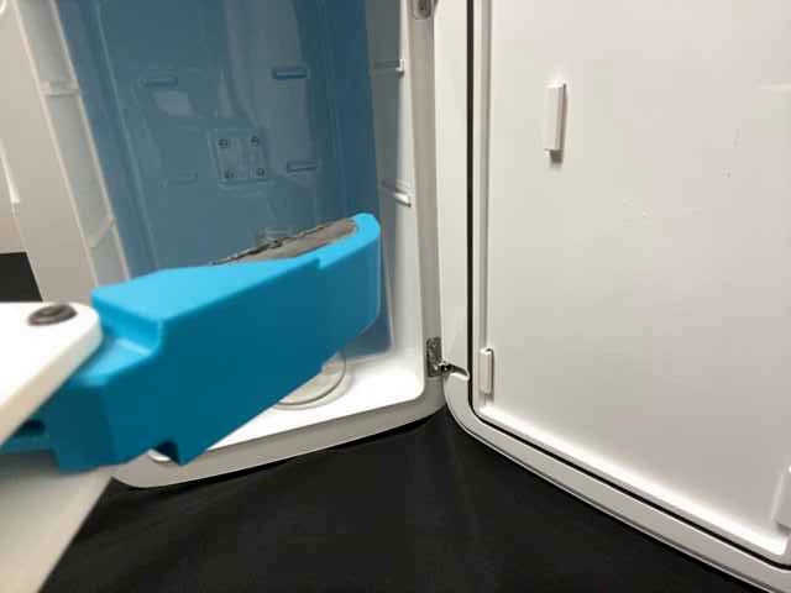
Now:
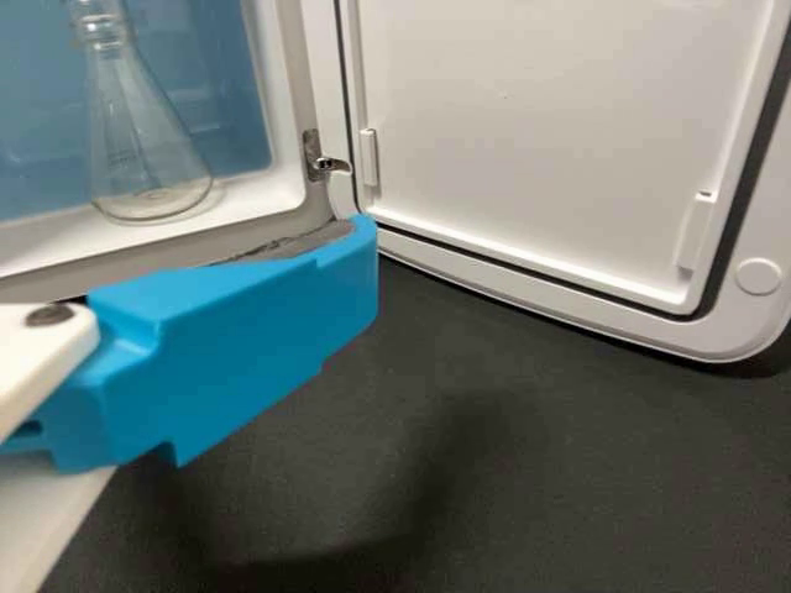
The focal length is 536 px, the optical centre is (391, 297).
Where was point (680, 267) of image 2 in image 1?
[778, 523]
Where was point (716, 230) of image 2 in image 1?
out of view
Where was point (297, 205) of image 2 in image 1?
[415, 397]
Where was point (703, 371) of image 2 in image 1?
out of view
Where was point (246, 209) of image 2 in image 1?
[372, 395]
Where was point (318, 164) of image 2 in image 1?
[438, 367]
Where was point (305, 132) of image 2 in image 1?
[429, 339]
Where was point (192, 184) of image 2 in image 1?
[330, 371]
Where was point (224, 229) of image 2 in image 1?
[355, 415]
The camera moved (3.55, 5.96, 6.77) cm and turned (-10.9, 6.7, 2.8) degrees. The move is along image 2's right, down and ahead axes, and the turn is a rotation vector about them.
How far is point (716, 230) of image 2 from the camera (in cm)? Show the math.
In image 1: out of view, so can't triangulate
Depth ≈ 21.5 cm
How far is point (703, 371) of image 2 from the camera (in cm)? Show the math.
In image 1: out of view, so can't triangulate
Depth ≈ 25.2 cm
